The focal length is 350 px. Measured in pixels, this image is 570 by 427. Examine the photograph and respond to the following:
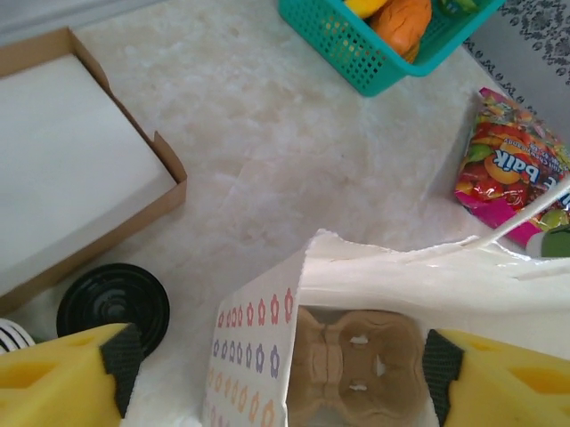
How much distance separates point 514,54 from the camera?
637 millimetres

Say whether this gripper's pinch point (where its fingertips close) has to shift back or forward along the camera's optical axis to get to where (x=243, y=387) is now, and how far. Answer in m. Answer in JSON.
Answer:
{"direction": "forward", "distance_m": 0.104}

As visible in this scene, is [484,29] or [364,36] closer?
[364,36]

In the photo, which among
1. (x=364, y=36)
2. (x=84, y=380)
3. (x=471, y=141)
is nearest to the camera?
(x=84, y=380)

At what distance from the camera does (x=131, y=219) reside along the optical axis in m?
0.31

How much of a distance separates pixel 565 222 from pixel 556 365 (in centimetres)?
52.4

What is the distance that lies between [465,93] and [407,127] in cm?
15.5

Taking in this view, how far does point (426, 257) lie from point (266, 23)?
469 mm

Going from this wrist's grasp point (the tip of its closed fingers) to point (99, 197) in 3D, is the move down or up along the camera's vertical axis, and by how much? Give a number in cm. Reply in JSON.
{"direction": "up", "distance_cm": 5.3}

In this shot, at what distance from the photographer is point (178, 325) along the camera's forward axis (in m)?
0.34

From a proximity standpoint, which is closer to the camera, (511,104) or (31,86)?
(31,86)

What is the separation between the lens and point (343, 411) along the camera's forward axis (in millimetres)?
323

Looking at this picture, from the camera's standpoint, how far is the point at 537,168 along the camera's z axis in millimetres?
478

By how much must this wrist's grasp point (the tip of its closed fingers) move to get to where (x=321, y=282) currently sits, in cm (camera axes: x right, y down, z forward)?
(2.7, 1.0, 13.9)

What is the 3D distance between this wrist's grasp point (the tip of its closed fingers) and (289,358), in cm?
5.1

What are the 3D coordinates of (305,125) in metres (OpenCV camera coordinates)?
(0.034, -0.120, 0.466)

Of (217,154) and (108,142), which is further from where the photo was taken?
(217,154)

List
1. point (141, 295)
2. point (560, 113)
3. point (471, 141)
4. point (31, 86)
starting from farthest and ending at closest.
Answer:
point (560, 113)
point (471, 141)
point (31, 86)
point (141, 295)

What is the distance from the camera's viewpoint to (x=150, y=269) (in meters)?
0.35

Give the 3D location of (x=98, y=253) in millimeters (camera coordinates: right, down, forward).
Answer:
(-172, 36, 332)

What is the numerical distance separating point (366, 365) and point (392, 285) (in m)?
0.19

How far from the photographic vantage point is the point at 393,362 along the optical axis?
37.4 cm

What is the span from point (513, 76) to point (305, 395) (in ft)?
2.26

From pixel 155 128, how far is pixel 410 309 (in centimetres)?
33.5

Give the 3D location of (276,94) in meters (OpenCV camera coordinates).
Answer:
(-0.003, -0.163, 0.469)

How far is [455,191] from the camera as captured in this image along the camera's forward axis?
0.46m

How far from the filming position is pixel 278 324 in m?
0.15
